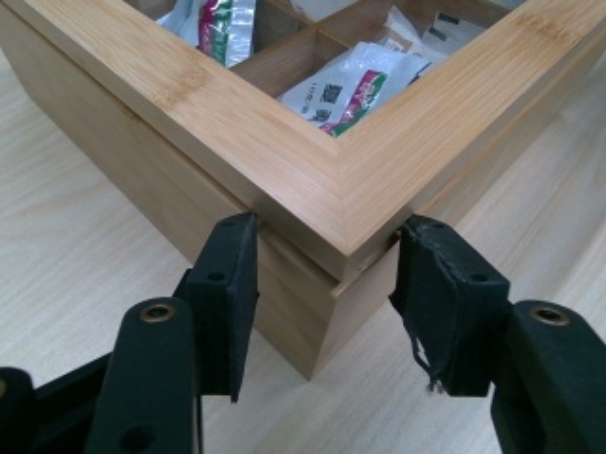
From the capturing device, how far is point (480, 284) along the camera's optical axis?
6.9cm

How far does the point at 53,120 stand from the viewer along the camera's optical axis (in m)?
0.221

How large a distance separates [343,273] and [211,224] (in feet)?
0.174

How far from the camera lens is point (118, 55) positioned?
0.352 ft

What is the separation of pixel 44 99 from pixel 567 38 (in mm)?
229

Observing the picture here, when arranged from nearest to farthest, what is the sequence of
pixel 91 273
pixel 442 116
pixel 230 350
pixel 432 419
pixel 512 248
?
1. pixel 230 350
2. pixel 442 116
3. pixel 432 419
4. pixel 91 273
5. pixel 512 248

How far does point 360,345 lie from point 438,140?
99 mm

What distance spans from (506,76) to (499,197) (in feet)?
0.390

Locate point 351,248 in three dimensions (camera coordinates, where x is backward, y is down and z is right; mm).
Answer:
(-75, 4, 9)

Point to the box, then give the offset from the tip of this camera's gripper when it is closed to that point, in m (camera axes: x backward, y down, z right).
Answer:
(226,104), offset (0.021, -0.035, -0.025)

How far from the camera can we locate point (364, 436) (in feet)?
0.482

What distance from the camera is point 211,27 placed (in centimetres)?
16.5

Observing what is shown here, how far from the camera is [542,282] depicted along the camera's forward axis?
188 millimetres

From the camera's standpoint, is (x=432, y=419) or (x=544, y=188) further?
(x=544, y=188)

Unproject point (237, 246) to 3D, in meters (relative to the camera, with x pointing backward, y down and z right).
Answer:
(-0.079, 0.004, -0.013)

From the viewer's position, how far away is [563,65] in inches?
5.49

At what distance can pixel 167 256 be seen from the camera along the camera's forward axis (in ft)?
0.600

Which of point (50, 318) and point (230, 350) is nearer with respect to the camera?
point (230, 350)
